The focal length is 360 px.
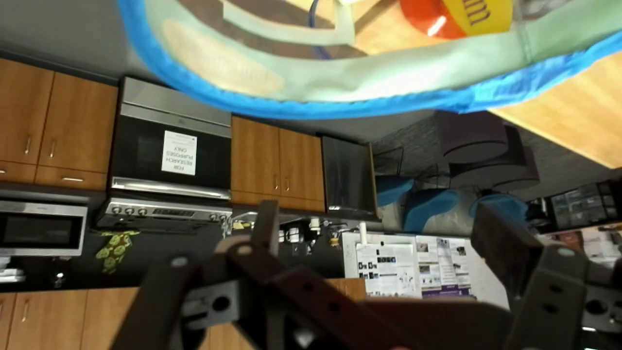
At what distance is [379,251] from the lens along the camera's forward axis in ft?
11.03

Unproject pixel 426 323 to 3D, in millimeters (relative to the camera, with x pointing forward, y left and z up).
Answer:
(86, -28, -36)

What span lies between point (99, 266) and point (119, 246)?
0.527ft

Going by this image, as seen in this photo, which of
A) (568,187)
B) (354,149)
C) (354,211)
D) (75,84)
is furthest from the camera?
(568,187)

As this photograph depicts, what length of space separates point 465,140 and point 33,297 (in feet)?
8.61

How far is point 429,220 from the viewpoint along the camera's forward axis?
3.84 m

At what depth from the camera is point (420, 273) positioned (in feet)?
11.77

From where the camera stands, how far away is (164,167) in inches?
82.64

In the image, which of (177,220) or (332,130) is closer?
(177,220)

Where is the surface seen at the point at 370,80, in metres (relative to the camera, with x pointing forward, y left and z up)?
(0.264, -0.043, 0.071)

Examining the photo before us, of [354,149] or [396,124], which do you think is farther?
[354,149]

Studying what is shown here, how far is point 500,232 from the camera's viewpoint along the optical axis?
13.9cm

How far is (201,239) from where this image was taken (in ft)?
8.44

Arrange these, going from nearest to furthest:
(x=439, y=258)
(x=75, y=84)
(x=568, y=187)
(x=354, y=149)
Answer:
(x=75, y=84), (x=354, y=149), (x=439, y=258), (x=568, y=187)

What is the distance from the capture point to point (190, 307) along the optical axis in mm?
99

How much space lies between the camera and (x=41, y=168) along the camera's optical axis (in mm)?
1896

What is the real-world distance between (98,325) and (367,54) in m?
2.19

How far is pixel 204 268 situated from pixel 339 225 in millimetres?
2813

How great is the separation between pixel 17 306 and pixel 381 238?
2688 mm

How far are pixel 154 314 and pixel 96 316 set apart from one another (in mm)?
2250

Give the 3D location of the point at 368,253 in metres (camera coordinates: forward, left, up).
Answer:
(3.280, -0.521, -0.710)

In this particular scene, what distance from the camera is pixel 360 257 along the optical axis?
3.22 metres

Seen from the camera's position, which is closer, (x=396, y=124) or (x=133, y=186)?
(x=133, y=186)
